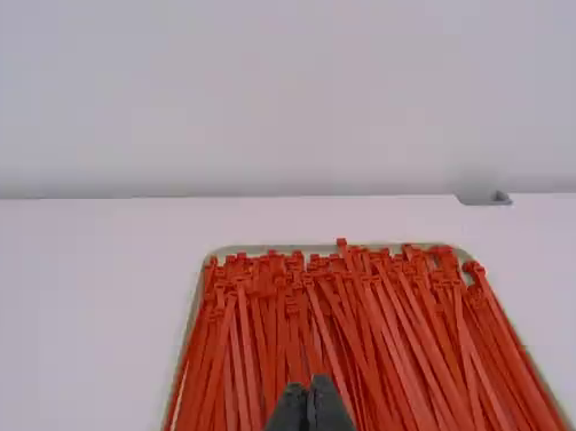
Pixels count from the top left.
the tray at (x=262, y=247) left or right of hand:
left
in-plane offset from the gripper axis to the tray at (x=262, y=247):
4.4 cm to the left; 13.2 cm down
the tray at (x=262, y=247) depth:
45.0 cm
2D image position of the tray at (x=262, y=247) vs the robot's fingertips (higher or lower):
higher
